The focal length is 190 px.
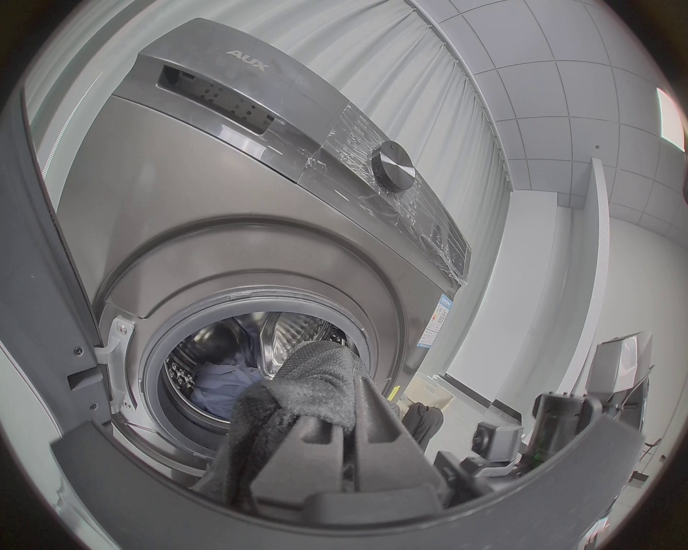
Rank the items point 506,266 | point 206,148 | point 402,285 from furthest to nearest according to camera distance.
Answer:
point 506,266 > point 402,285 > point 206,148

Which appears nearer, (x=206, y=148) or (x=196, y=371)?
(x=206, y=148)

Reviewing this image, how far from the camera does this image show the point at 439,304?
1.073 ft

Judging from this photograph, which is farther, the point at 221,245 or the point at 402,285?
the point at 402,285

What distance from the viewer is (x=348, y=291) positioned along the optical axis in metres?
0.224

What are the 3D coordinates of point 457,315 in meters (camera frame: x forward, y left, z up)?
(1.743, -1.183, -0.427)

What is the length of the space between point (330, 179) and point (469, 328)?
8.299 ft

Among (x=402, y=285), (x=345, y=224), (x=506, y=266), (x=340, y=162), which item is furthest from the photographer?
(x=506, y=266)

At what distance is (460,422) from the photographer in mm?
1110

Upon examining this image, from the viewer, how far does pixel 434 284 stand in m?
0.297

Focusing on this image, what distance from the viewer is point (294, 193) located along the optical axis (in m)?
0.152

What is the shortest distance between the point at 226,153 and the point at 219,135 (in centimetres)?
1.7

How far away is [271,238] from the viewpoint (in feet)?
0.537

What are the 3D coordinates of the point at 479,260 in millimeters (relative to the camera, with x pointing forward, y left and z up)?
(1753, -1479, 157)

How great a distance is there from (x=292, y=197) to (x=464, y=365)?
258.9 cm

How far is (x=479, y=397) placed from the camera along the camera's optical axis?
5.220 feet

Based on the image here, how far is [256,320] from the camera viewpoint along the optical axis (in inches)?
17.16

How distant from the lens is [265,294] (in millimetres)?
169

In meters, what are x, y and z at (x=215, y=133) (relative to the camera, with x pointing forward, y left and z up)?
(0.107, 0.101, 0.112)

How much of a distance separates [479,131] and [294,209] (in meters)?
2.269

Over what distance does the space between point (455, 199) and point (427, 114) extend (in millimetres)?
656

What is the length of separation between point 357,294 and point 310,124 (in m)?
0.189

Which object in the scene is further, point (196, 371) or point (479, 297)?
point (479, 297)
